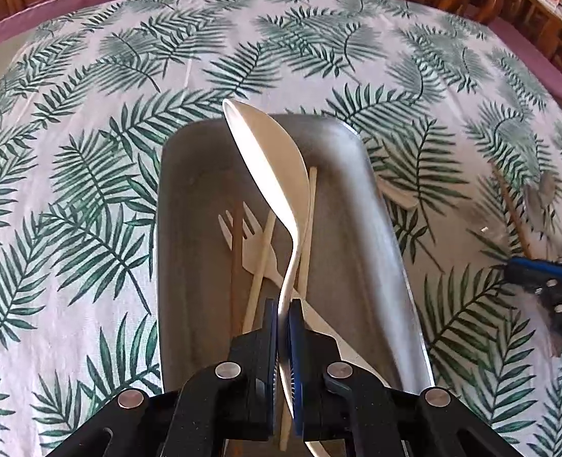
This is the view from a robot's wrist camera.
> Point (336, 112) nearer to the lens than point (246, 314)? Format: JSON
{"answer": false}
> Find the distance between point (64, 40) and the camera. I need it in cm. A rough figure will do. Format: JSON
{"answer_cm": 32}
> How far away does point (249, 209) sit from the point where this was shot, in cm? A rough figure will do. Format: JSON
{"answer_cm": 21}
> which is nearer, point (235, 38) or point (398, 326)
Format: JSON
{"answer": "point (398, 326)"}
> is point (128, 289) further away than 40 centimeters from cam
Format: JSON
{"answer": false}
> dist point (249, 209) to point (128, 289), in cm? A rough figure will do. Format: JSON
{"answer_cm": 10}
> How far is point (235, 38) located from point (64, 40), in cm? A rough figure will do. Format: JSON
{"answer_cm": 27}
